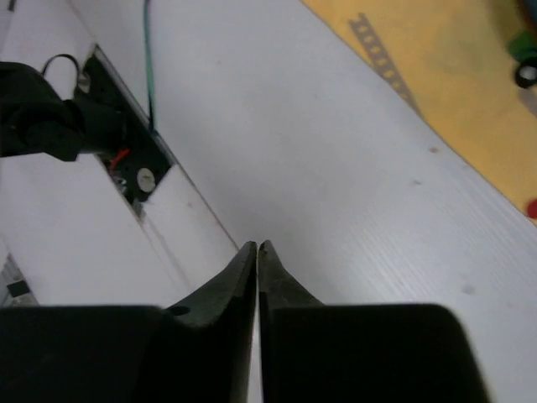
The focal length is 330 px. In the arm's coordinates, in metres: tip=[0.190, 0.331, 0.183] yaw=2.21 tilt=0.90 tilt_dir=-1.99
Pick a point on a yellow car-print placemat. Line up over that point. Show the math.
Yellow car-print placemat: at (440, 52)
Going straight down, the gripper lands at: (360, 206)
Gap right in the image: about 0.058 m
Gap up in the image: about 0.113 m
Image right, in the arm's axes = (cos(yaw), sin(yaw)) = (cos(2.21), sin(2.21)) = (-0.597, 0.803)
Image up, in the arm's axes = (-sin(yaw), cos(yaw)) = (-0.803, -0.597)
Move = gap right * image right + gap up * image up = 0.058 * (-0.597, 0.803) + 0.113 * (-0.803, -0.597) = (-0.125, -0.021) m
New position = tip + move = (0.190, 0.331) + (-0.125, -0.021) = (0.065, 0.310) m
Length of the move = sqrt((-0.125)^2 + (-0.021)^2) = 0.127 m
Lined up already (within 0.02 m)? 0.127 >= 0.02, so no
